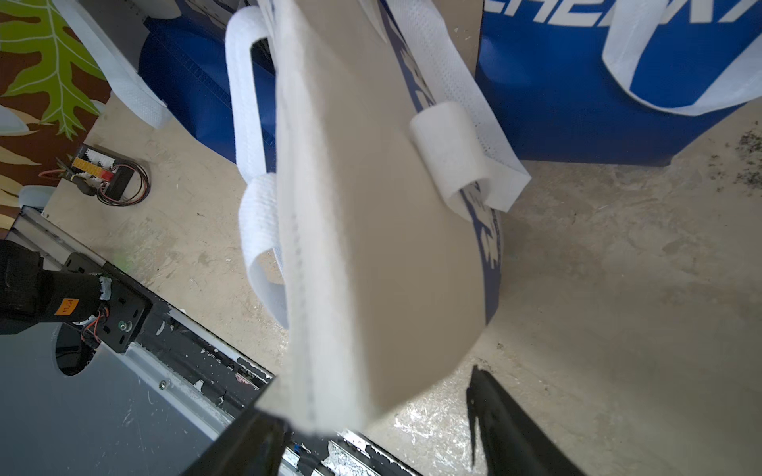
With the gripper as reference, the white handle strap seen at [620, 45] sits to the right.
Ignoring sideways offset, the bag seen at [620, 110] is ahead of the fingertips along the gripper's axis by 15.1 cm.
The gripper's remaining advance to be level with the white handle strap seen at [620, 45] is 11.7 cm.
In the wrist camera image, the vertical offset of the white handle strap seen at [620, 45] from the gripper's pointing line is 11.1 cm up.
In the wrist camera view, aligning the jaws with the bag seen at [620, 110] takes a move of 17.3 cm right and 7.9 cm up.
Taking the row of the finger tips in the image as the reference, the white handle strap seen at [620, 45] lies above it.
